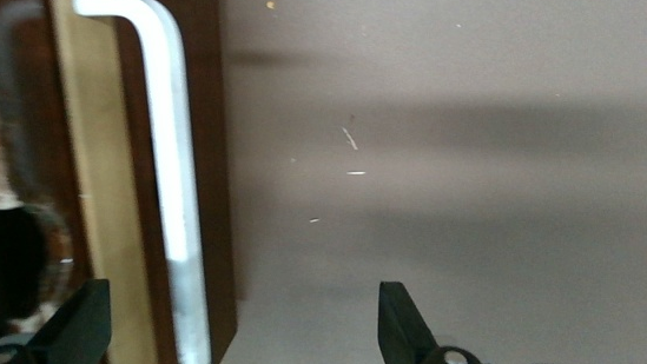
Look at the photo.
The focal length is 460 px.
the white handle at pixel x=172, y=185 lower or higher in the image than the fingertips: higher
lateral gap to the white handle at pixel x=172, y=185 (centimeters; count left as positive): +2.6
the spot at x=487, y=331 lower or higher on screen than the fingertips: lower
